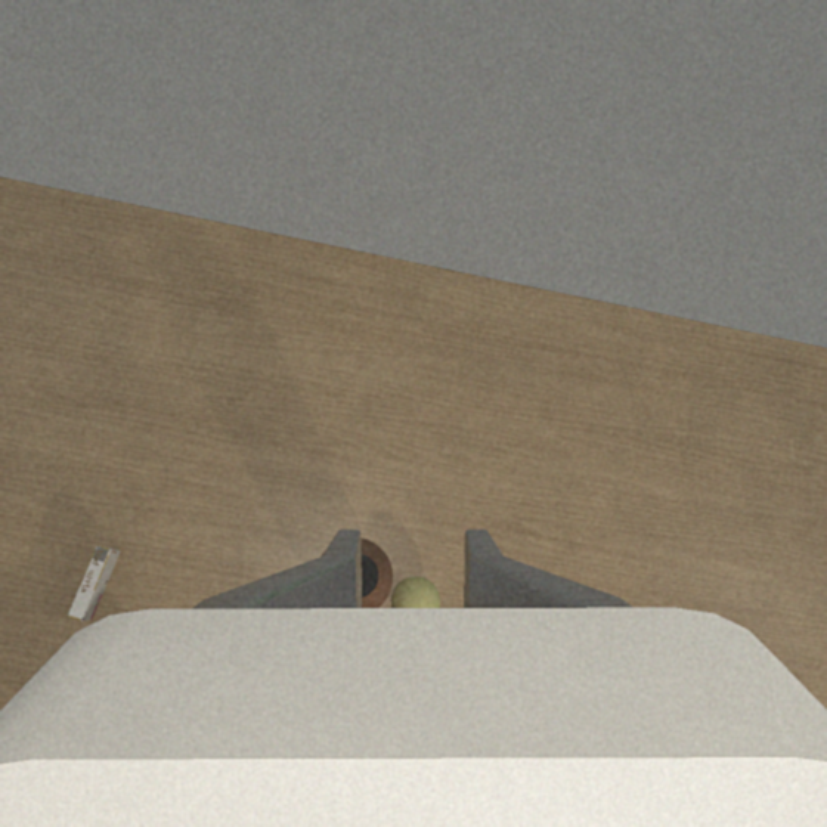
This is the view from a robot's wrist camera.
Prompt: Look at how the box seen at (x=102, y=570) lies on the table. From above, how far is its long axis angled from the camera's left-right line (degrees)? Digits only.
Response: 73

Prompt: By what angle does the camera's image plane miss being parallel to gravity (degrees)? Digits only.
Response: 74

